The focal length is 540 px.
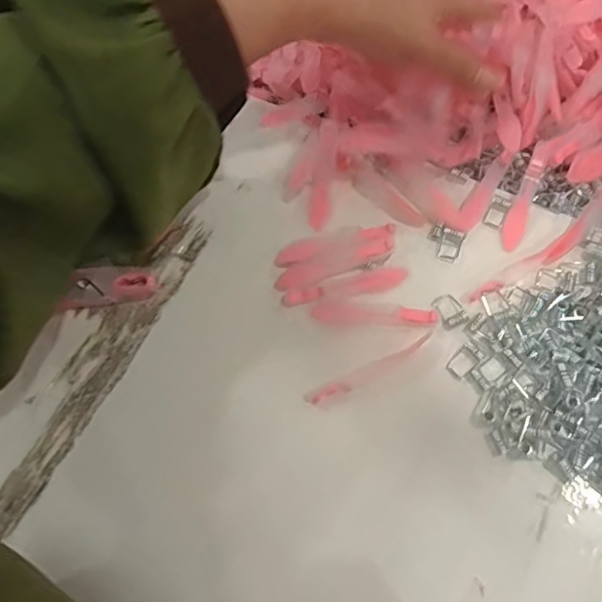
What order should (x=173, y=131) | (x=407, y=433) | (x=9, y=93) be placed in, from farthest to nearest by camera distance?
(x=407, y=433), (x=173, y=131), (x=9, y=93)

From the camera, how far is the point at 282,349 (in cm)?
34.0

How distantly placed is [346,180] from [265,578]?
0.807 feet

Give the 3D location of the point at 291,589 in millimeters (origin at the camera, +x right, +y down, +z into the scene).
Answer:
(-2, 144, 293)

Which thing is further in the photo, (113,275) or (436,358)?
(113,275)

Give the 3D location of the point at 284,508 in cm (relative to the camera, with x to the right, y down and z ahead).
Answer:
(-0.6, 11.0, 30.7)

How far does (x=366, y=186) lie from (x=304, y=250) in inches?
2.61

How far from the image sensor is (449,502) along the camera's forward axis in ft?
0.96

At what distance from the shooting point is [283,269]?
0.36 meters

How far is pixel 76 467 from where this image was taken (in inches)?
13.16

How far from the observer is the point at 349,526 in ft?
0.98

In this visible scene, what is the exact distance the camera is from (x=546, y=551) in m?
0.28

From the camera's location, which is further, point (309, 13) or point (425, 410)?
point (425, 410)

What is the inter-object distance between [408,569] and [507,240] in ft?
0.66

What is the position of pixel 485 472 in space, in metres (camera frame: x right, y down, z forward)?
(0.102, 0.094, 0.295)

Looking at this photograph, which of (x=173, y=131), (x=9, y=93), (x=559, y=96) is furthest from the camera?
(x=559, y=96)

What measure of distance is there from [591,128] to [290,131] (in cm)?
21.4

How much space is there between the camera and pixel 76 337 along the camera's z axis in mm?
366

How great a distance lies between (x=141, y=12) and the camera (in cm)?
25.7

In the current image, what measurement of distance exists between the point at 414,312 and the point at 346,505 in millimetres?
116

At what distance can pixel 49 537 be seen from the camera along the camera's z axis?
320 mm
